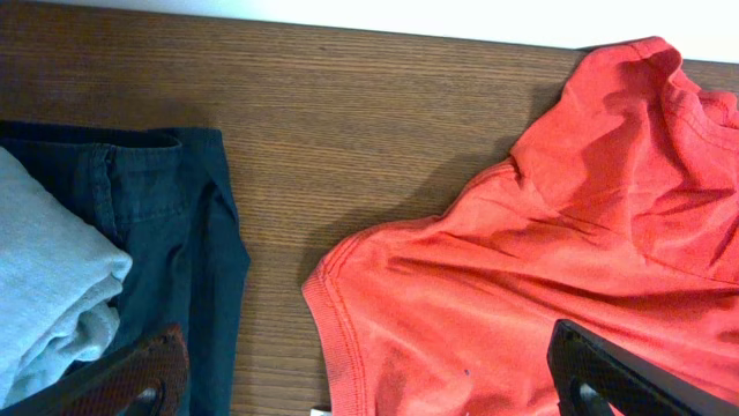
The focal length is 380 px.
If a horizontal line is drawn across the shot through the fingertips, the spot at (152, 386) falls below it.
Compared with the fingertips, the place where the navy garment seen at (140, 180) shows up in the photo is higher.
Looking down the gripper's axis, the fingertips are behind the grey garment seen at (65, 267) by 2.3 in.
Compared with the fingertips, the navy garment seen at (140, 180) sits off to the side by 4.5 in left.
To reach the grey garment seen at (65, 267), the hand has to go left.
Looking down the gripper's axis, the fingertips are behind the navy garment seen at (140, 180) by 4.1 in.
